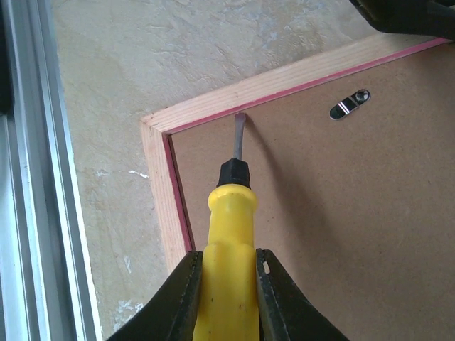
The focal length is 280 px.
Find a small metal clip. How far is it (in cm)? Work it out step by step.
Pixel: (357, 99)
Endpoints: (330, 117), (368, 91)
Span in pixels = sqrt((368 - 330)**2 + (117 - 91)**2) = 46 px
Actual span ~ 2.4 cm
Depth = focal length * actual span / span in pixels = 280 * 2.4 / 46 = 14.6 cm
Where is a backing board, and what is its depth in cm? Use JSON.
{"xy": [354, 191], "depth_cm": 14.5}
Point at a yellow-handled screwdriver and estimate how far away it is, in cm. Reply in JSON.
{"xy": [228, 312], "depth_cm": 7.3}
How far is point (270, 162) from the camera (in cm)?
15.8
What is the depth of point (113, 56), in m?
0.206
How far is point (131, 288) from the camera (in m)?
0.179
